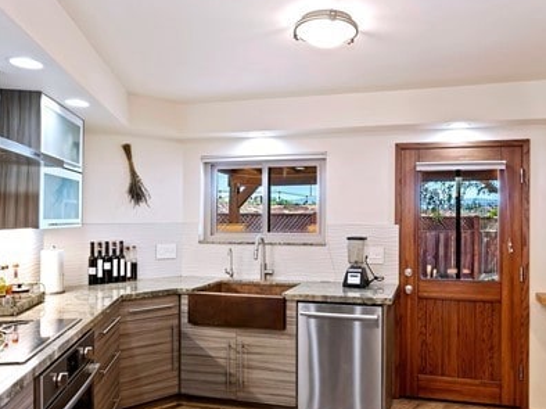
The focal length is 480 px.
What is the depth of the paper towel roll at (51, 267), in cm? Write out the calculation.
Edges: (51, 246), (52, 294)
True size ≈ 33.1 cm
Size in the image = √((52 - 51)² + (294 - 246)²) = 48 px
Distance = focal length × true size / size in the image = 480 × 33.1 / 48 = 331.0 cm
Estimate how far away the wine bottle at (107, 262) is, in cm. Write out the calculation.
Edges: (106, 240), (108, 283)
True size ≈ 33.7 cm
Size in the image = √((108 - 106)² + (283 - 240)²) = 43 px
Distance = focal length × true size / size in the image = 480 × 33.7 / 43 = 376.2 cm
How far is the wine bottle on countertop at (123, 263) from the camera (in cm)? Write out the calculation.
Edges: (122, 240), (123, 282)
True size ≈ 33.1 cm
Size in the image = √((123 - 122)² + (282 - 240)²) = 42 px
Distance = focal length × true size / size in the image = 480 × 33.1 / 42 = 378.3 cm
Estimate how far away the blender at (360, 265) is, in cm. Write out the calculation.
Edges: (362, 236), (358, 288)
True size ≈ 40.4 cm
Size in the image = √((362 - 358)² + (288 - 236)²) = 52 px
Distance = focal length × true size / size in the image = 480 × 40.4 / 52 = 372.9 cm
